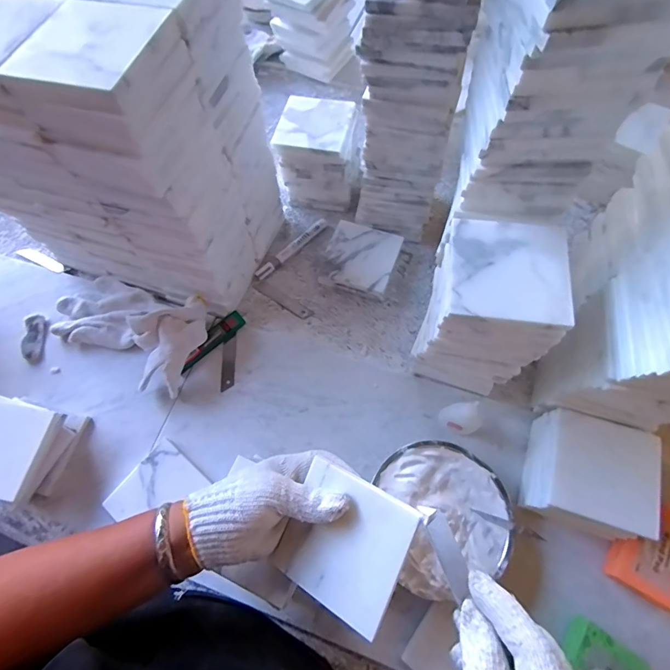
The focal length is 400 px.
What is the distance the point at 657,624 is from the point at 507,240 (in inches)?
16.30

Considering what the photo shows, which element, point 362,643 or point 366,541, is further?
point 362,643

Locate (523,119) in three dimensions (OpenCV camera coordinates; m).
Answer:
(0.146, -0.167, 0.307)

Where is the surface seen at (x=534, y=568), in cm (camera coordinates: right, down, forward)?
(21.6, 25.3, 43.6)

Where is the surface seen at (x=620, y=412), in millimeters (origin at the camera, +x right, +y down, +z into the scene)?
(297, 81, 416)

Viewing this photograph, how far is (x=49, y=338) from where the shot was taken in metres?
0.572

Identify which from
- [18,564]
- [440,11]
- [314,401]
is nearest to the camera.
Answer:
[18,564]

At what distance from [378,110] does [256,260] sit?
0.875ft

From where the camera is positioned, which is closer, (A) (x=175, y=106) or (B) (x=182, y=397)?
(A) (x=175, y=106)

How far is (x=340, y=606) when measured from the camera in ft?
1.030

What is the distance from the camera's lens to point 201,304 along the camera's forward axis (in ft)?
1.740

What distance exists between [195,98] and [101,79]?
104mm

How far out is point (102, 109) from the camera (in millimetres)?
293

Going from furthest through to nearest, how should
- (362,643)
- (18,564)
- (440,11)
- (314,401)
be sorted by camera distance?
(314,401) > (362,643) > (440,11) > (18,564)

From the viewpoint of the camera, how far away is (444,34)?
0.360 m

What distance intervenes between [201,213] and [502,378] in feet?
1.218

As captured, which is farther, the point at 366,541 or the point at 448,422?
the point at 448,422

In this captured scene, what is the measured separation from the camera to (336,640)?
421 millimetres

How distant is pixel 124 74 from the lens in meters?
0.282

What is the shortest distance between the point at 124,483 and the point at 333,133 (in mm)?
535

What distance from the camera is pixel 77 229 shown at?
487 millimetres

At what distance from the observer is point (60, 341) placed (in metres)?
0.573

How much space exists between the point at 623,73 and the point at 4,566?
0.575m
